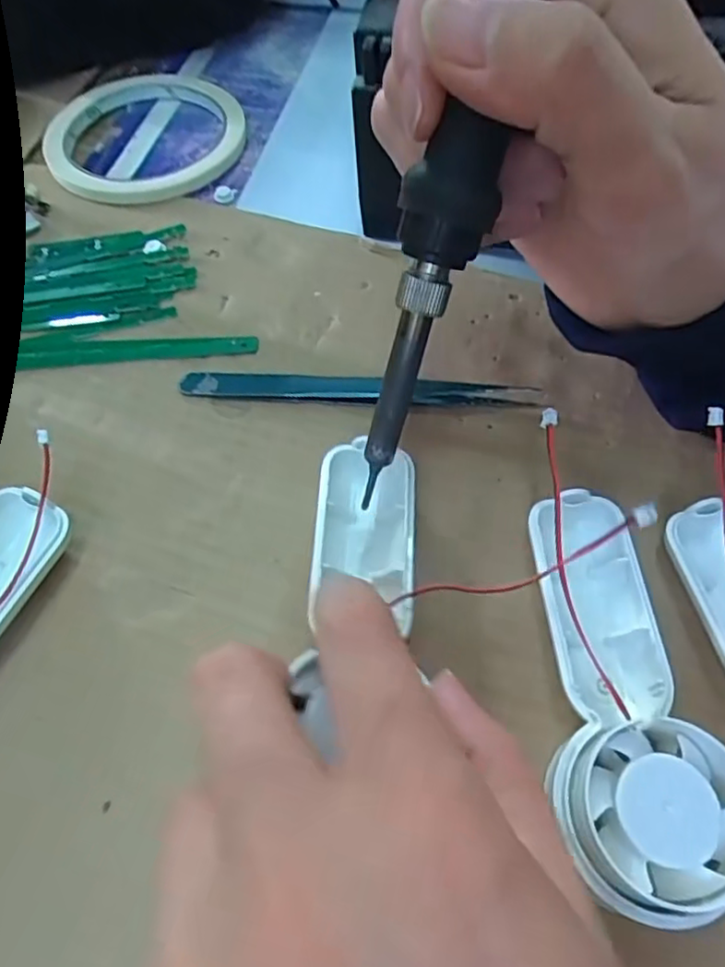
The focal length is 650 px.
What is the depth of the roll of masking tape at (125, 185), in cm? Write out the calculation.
Edges: (42, 154), (245, 120)
Actual span parallel to the image plane ≈ 10.0 cm
Span in the image = √((245 - 42)² + (154 - 120)²) = 206 px
Depth = focal length · actual span / span in the image = 650 · 10.0 / 206 = 31.6 cm
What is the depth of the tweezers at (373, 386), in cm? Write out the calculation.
Edges: (178, 384), (544, 395)
Actual span parallel to the image plane ≈ 13.4 cm
Span in the image = √((544 - 178)² + (395 - 384)²) = 366 px
Depth = focal length · actual span / span in the image = 650 · 13.4 / 366 = 23.8 cm
